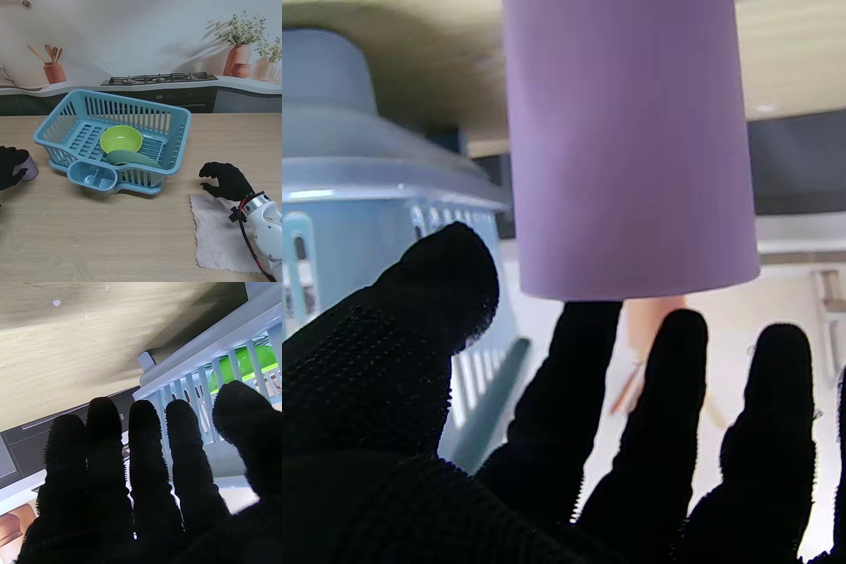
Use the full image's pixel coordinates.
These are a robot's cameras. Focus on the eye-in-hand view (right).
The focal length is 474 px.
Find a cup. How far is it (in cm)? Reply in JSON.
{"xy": [627, 114], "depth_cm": 10.8}
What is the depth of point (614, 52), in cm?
10.8
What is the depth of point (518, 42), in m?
0.124
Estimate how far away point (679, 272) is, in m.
0.107
